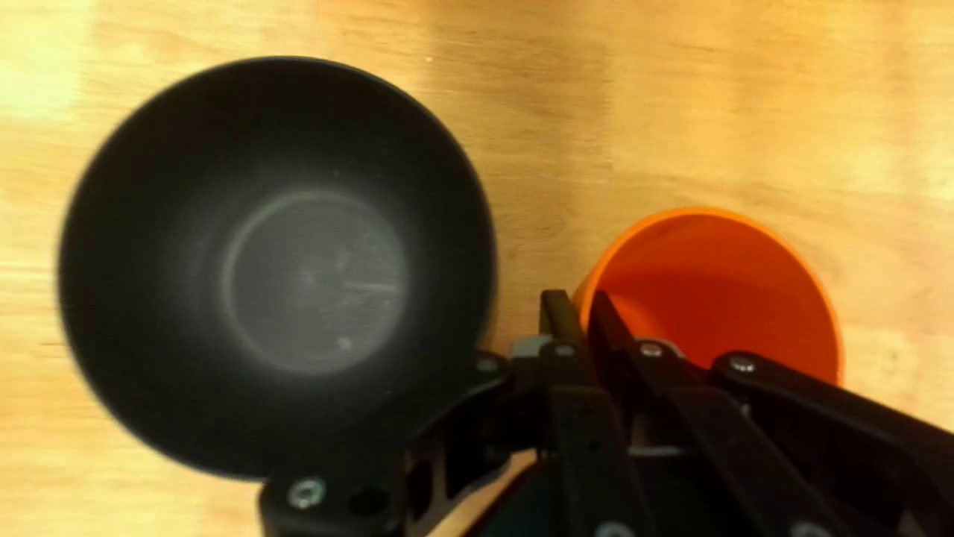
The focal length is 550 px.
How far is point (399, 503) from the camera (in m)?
0.085
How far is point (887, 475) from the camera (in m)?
0.096
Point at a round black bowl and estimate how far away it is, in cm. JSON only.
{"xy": [313, 277], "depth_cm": 28.5}
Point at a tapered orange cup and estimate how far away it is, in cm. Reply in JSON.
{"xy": [723, 294], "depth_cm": 19.1}
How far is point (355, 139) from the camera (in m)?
0.269
